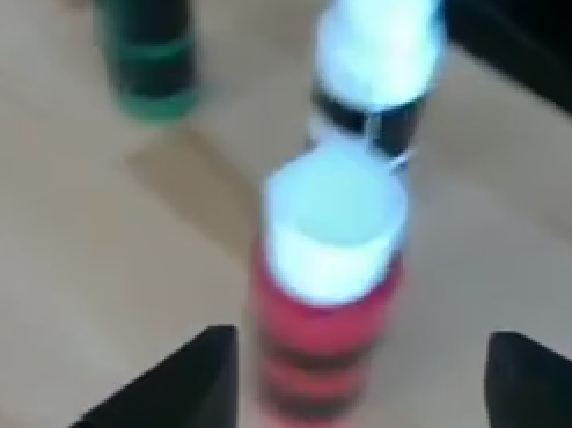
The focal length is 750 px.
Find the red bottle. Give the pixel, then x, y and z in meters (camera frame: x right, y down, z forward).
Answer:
[325, 288], at (0.008, 0.015, 0.149)

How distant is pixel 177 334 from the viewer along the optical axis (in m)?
0.233

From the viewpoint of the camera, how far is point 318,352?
0.169 metres

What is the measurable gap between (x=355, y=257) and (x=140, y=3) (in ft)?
0.432

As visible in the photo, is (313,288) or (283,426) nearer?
(313,288)

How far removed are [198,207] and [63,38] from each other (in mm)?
99

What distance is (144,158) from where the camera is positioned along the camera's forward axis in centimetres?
27.1

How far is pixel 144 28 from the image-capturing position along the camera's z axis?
24.1cm

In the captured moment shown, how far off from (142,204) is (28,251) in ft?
0.132

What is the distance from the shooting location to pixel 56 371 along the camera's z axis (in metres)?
0.225

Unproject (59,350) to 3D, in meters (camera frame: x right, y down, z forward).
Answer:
(-0.069, 0.042, 0.229)

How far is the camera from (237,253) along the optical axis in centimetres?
25.0

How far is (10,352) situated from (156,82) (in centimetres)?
10.2

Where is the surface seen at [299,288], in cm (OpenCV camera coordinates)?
(0.3, 1.5, 15.3)

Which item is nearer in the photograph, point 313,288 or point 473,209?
point 313,288

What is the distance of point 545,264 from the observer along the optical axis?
252mm

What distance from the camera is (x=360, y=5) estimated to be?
18.6 centimetres

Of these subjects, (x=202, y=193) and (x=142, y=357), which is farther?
(x=202, y=193)
